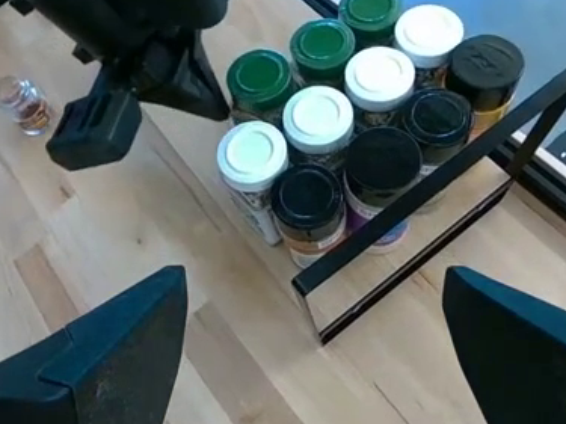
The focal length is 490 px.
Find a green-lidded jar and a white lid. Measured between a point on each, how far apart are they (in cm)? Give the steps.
Green-lidded jar: at (325, 41), depth ≈ 33.3 cm
White lid: at (251, 154), depth ≈ 30.5 cm
Gap in the image plane ≈ 9.4 cm
Depth gap = 33.3 − 30.5 = 2.8 cm
Straight-line distance = √(gap in the image plane² + depth gap²) = √(9.4² + 2.8²) = 9.8 cm
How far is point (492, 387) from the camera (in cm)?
8.7
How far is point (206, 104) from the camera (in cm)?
33.2
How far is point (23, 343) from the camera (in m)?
0.438
